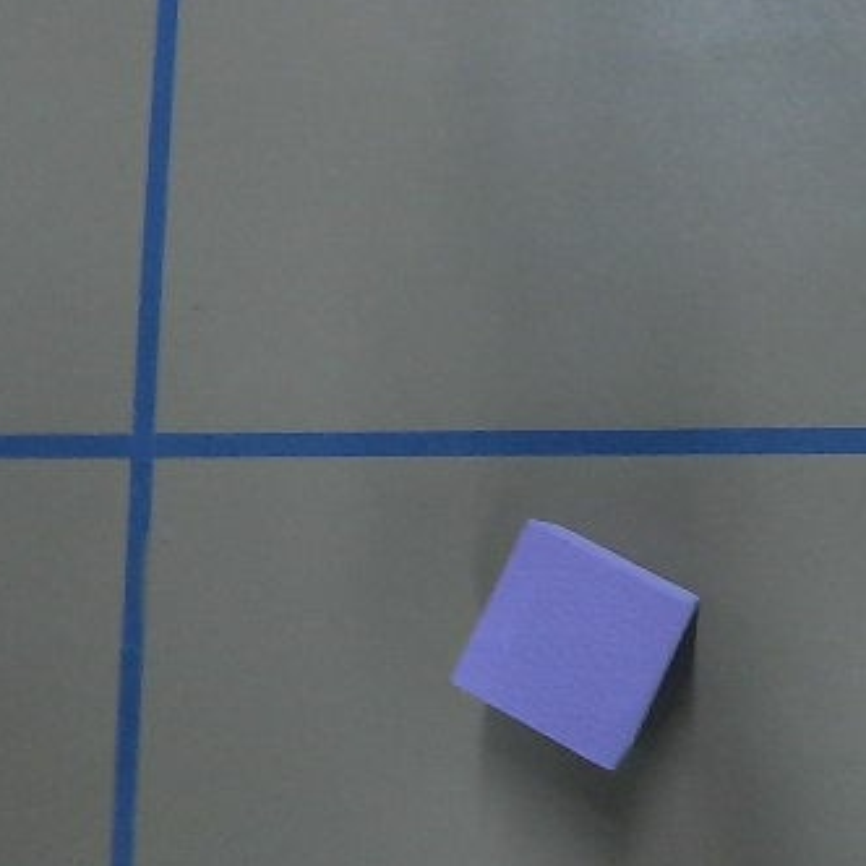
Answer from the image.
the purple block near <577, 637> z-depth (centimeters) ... 40.1
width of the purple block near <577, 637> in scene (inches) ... 2.5
